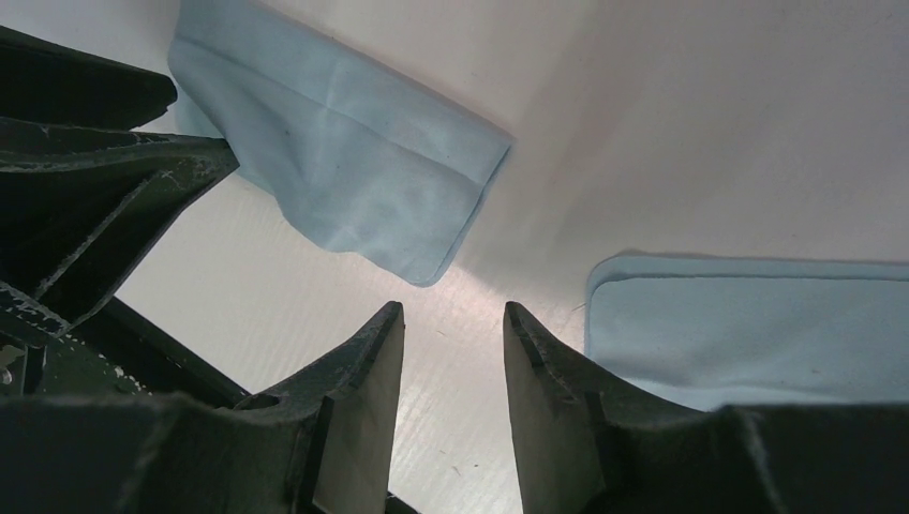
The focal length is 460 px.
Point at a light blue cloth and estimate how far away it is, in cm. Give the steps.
Location: (373, 160)
Edge pixels: (278, 202), (358, 54)
Span in pixels = √((358 − 278)² + (202 − 54)²) = 168 px
Physical span ≈ 6.8 cm
Depth = focal length × physical span ÷ span in pixels = 460 × 6.8 ÷ 168 = 18.6 cm
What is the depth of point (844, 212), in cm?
13.3
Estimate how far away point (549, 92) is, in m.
0.148
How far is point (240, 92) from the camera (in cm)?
18.2
